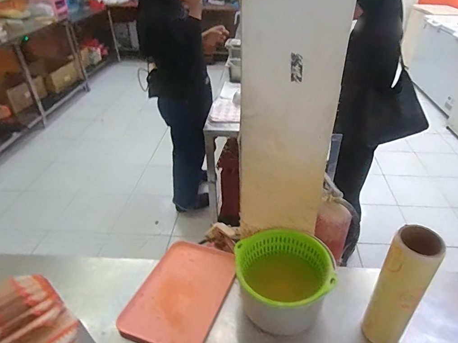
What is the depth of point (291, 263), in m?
0.762
